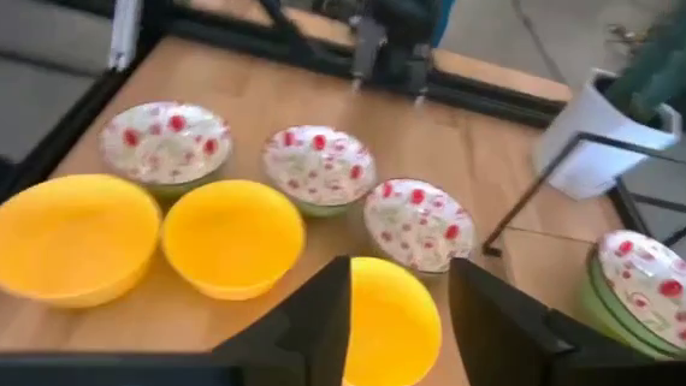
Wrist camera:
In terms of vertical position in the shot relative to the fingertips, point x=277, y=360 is further down.
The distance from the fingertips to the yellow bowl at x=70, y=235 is 38.3 cm.
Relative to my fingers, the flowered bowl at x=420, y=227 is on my right.
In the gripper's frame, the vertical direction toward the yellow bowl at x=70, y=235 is down.
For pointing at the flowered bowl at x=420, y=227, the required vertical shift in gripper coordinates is down.
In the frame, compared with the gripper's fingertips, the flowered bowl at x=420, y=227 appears higher.
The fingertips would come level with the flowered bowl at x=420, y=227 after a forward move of 33.1 cm.
